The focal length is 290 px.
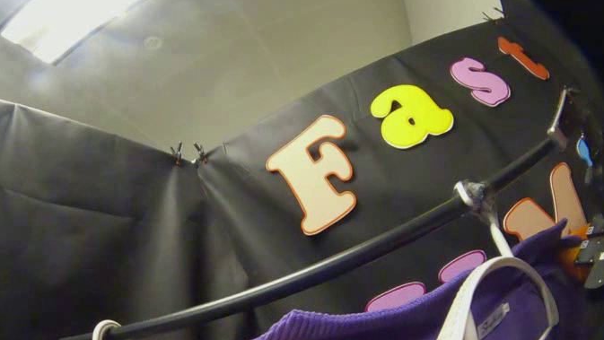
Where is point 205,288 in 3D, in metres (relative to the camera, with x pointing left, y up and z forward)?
(0.219, -0.324, 0.606)

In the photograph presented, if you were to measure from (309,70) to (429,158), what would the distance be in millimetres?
1037

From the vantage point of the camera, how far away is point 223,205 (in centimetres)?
88.1

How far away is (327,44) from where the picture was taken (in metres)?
1.460

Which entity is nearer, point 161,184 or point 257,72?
point 161,184

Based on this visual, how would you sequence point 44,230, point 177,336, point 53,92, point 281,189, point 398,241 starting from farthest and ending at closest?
point 53,92 > point 281,189 > point 177,336 > point 44,230 > point 398,241

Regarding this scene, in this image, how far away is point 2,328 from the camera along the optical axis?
0.540ft

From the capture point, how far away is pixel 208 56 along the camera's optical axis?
4.707 ft

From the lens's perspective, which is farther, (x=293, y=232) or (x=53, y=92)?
(x=53, y=92)

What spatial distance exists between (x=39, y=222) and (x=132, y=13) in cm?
143.3

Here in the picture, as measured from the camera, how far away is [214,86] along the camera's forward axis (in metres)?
1.521

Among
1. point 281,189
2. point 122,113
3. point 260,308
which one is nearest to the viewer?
point 260,308

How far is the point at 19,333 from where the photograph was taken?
18.5cm

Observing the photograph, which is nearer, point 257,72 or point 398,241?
point 398,241

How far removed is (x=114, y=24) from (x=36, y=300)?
158.7 cm

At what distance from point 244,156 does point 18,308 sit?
0.805 m

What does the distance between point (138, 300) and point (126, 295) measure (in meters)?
0.030

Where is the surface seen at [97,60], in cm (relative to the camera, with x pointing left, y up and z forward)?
(106.1, 79.3, 123.9)

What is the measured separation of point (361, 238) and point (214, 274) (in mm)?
385

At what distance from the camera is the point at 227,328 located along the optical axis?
55.2 cm

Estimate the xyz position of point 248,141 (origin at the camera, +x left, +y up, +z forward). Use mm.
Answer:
(179, 112, 968)

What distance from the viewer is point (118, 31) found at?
1.191 meters

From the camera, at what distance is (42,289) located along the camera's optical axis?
270mm
